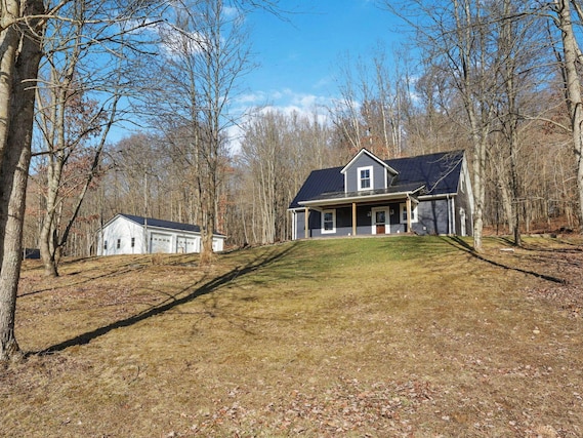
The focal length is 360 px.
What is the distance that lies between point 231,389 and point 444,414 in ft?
7.71

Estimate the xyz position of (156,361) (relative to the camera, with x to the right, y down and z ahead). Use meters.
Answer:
(-1.92, 2.02, 5.08)

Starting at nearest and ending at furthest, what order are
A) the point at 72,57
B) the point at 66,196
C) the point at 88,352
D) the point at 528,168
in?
1. the point at 88,352
2. the point at 72,57
3. the point at 66,196
4. the point at 528,168

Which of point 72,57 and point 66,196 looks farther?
point 66,196

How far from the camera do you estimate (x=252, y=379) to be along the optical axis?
4618mm

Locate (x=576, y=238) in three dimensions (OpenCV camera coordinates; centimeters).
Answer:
(1351, 92, 1775)

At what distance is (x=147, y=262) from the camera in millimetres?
15996

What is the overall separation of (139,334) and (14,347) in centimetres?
194

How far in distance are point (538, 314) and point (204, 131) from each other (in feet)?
39.0

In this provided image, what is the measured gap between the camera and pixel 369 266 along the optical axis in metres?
13.2

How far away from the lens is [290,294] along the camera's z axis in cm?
966

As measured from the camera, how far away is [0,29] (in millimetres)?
3478

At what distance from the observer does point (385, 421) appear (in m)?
3.64

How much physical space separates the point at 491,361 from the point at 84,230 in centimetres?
4460

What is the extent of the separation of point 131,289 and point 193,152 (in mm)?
6283

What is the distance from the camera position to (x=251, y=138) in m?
37.2

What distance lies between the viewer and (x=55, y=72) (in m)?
9.95

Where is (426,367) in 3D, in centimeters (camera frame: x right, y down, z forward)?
(180, 199, 492)

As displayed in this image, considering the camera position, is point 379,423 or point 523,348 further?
point 523,348

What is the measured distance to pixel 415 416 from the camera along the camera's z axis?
370 centimetres

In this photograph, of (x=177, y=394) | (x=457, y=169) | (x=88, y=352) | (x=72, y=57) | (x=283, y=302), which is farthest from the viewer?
(x=457, y=169)

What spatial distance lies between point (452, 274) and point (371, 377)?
7192mm

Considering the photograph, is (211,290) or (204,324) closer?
(204,324)
